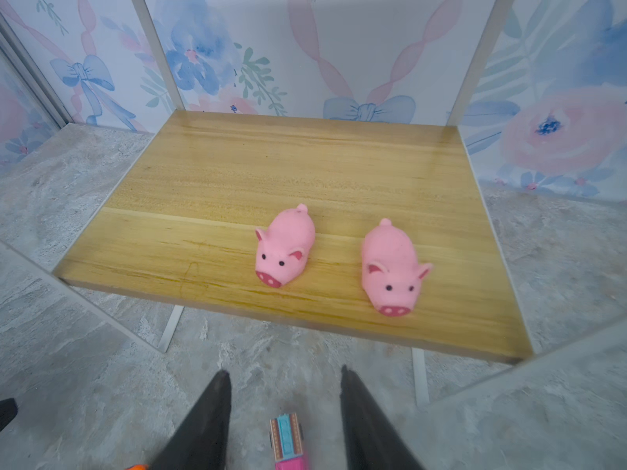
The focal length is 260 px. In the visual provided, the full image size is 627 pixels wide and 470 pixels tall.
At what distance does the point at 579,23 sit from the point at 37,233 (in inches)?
30.28

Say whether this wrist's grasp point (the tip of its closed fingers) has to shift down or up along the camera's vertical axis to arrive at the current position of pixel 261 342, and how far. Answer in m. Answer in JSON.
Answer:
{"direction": "down", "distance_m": 0.066}

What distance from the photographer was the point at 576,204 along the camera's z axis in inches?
17.45

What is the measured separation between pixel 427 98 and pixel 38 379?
1.979 feet

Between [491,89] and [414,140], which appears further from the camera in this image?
[491,89]

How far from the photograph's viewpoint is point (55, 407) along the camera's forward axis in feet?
0.817

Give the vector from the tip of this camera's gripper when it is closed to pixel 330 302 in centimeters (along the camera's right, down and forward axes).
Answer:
(2.1, -1.3, 6.3)

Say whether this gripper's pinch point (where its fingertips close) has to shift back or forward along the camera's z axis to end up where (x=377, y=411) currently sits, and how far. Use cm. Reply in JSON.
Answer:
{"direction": "back", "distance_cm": 2.0}

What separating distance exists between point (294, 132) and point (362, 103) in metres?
0.232

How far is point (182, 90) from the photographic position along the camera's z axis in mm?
475

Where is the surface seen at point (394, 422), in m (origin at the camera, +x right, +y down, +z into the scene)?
(0.077, 0.171, 0.266)

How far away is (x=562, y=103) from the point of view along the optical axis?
1.286ft

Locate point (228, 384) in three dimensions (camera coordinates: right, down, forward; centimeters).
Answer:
(-3.0, 4.9, 8.9)

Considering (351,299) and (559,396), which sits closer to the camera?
(351,299)

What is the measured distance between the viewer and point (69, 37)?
0.437m

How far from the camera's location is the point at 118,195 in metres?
0.201

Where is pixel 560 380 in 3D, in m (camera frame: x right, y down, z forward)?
(0.249, 0.139, 0.299)

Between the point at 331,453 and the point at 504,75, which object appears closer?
the point at 331,453

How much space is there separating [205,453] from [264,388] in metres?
0.234

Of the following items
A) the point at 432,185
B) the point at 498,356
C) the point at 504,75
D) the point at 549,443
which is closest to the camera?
the point at 498,356

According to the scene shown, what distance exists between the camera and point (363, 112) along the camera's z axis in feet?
1.465

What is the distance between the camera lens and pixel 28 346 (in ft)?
0.916

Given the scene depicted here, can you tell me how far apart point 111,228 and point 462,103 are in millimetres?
306

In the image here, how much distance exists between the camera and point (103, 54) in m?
0.449

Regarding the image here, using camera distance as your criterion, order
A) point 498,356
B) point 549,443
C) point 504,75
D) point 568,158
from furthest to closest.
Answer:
point 568,158 > point 504,75 > point 549,443 > point 498,356

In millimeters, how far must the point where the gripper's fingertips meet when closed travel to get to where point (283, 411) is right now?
207

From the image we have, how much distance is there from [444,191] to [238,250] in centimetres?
16.1
